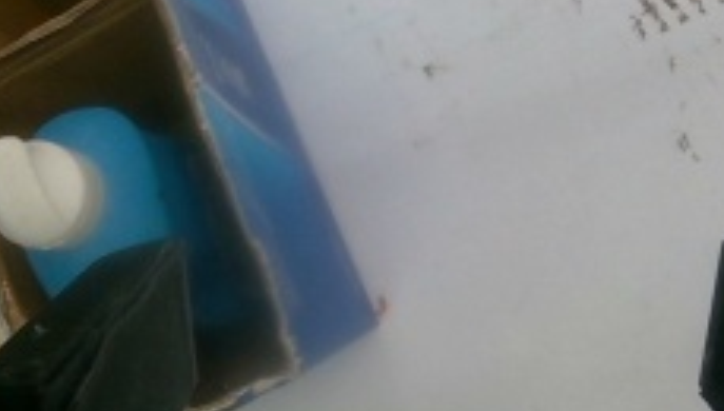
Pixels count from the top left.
What's the z-distance of the point at (175, 377) from the camera? I need it in centimetres. -> Around 9.4 cm.
Is the point at (4, 159) located more distant from the camera compared to the point at (529, 203)? True or false? -> False.
Is there a white cap in this image? True or false? -> True.
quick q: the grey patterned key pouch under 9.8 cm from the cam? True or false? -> Not in the image.
